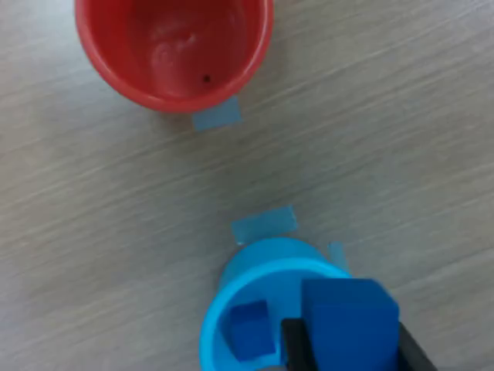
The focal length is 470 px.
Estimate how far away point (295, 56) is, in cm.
30.7
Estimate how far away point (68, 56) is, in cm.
30.1
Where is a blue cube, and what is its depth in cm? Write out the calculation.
Position in the image: (249, 332)
Endpoints: (225, 336), (270, 327)
Apparent size = sqrt((270 - 225)^2 + (336 - 327)^2) = 46 px
Physical size ≈ 3.2 cm
Distance from the camera = focal length * physical size / apparent size = 470 * 3.2 / 46 = 32.7 cm
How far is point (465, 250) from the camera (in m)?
0.332
